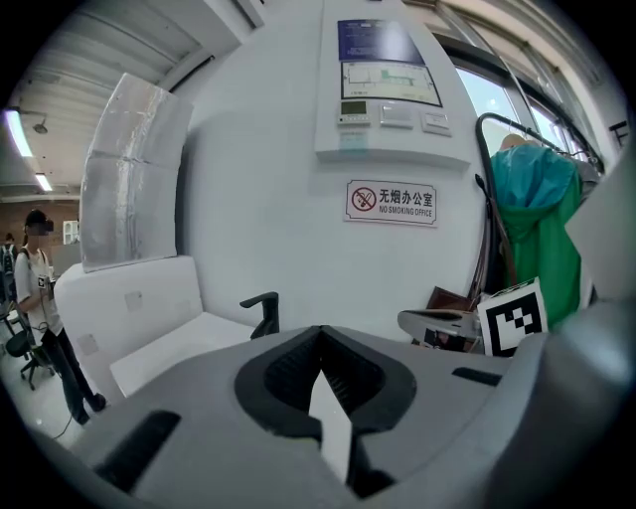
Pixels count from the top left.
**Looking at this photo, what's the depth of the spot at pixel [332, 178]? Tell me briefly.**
The spot at pixel [332, 178] sits 38.9 centimeters from the camera.

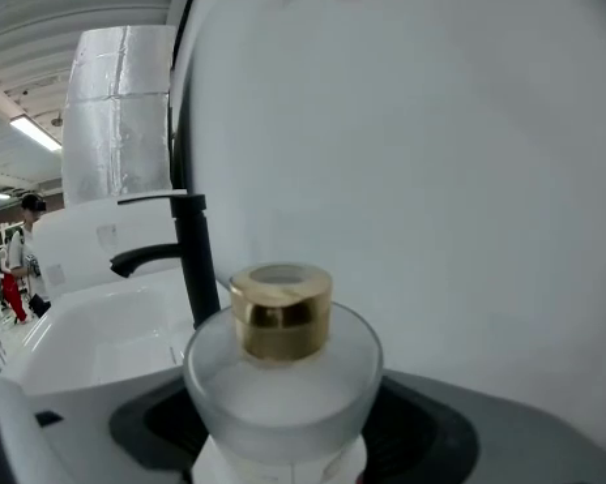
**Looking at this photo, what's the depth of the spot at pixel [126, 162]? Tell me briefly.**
The spot at pixel [126, 162] sits 46.3 centimeters from the camera.

